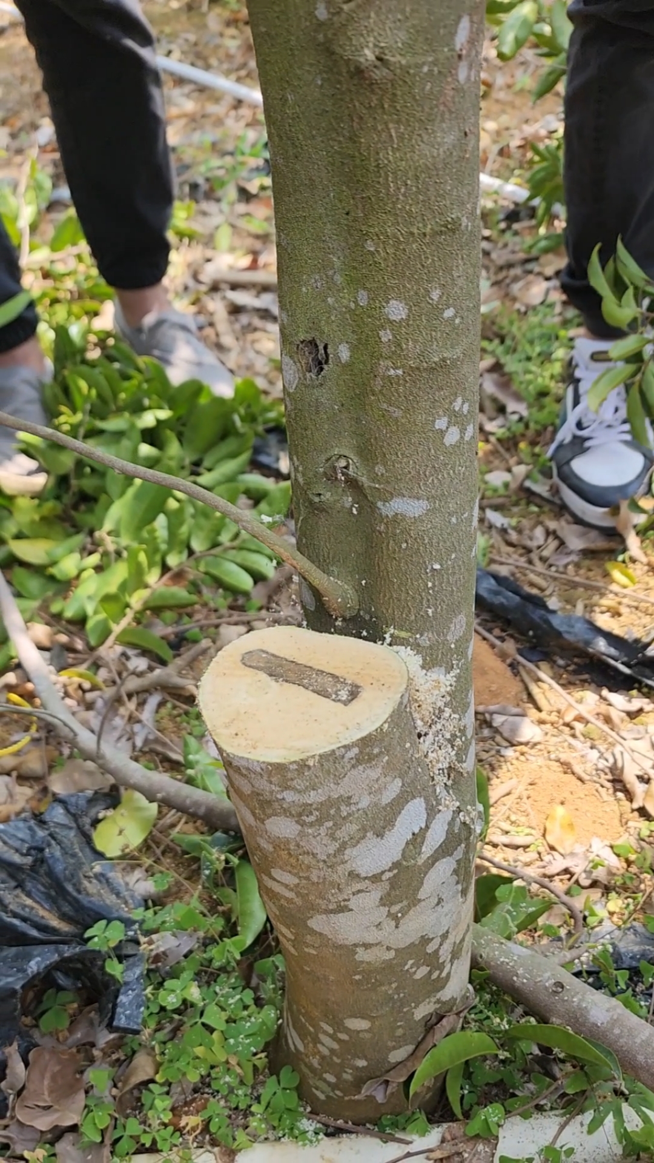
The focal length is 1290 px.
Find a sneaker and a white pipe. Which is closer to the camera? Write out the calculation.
Sneaker: pixel (176, 348), depth ≈ 141.7 cm
White pipe: pixel (211, 80), depth ≈ 203.5 cm
Comparison: 141.7 < 203.5
Closer to the camera: sneaker
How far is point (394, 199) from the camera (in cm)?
61.9
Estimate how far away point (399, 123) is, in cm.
60.6
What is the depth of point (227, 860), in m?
0.96
